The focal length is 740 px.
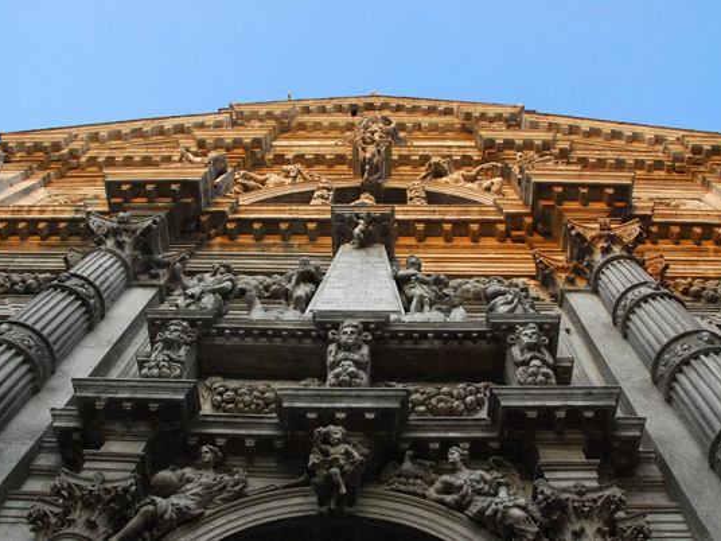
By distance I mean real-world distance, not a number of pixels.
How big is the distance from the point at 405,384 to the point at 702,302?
245 inches

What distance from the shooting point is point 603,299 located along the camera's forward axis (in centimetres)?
1139

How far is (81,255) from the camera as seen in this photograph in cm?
1247

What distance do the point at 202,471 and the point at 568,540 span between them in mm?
3399

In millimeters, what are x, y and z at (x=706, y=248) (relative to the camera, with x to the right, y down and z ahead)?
(7088, -454, 15158)

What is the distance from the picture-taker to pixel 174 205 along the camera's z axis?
14.8 metres

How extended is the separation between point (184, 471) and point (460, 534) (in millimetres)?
2648

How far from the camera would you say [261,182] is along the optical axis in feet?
70.4

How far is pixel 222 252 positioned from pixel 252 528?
888 cm

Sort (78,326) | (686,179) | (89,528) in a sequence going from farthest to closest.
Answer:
1. (686,179)
2. (78,326)
3. (89,528)

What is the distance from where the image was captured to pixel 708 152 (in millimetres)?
23957

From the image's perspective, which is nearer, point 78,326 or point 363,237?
point 78,326

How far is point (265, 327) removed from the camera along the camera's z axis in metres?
9.35

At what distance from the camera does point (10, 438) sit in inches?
313

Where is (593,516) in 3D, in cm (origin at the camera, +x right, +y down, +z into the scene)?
(195, 206, 621)

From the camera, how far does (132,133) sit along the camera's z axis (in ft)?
93.3

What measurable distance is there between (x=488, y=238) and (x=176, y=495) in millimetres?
10550

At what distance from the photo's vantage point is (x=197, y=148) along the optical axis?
82.5 ft

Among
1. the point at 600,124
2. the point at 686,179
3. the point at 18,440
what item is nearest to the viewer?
the point at 18,440

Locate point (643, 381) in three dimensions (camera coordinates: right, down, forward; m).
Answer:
(3.49, 1.37, 9.13)

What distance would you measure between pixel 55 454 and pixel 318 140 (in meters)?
21.7

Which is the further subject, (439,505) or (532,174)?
(532,174)

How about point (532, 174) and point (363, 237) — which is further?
point (532, 174)
